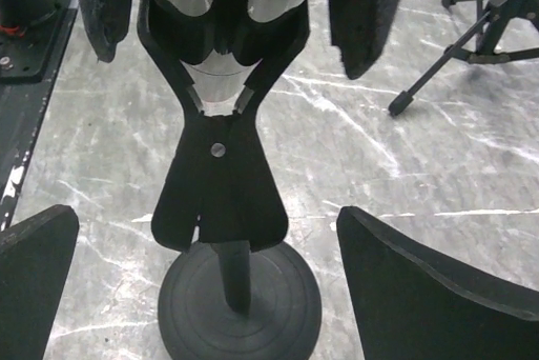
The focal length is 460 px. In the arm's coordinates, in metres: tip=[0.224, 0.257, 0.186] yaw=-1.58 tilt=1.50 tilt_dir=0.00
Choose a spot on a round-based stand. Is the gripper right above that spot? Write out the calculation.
Round-based stand: pixel (240, 352)
Spot straight below the gripper: (203, 217)
Error right in the picture ≈ 0.005 m
Error up in the picture ≈ -0.002 m
Picture right, in the arm's axes = (cos(yaw), sin(yaw)) = (cos(-1.58), sin(-1.58)) = (-0.009, -1.000)
Picture up, in the arm's axes = (-sin(yaw), cos(yaw)) = (1.000, -0.009)
Move = error right * picture right + error up * picture up = 0.005 * (-0.009, -1.000) + (-0.002) * (1.000, -0.009) = (-0.002, -0.005) m
Target = tip + move = (0.224, 0.257) + (-0.002, -0.005) = (0.222, 0.252) m
Length of the move = sqrt((-0.002)^2 + (-0.005)^2) = 0.005 m
Lined up (within 0.02 m)? 0.005 < 0.02, so yes
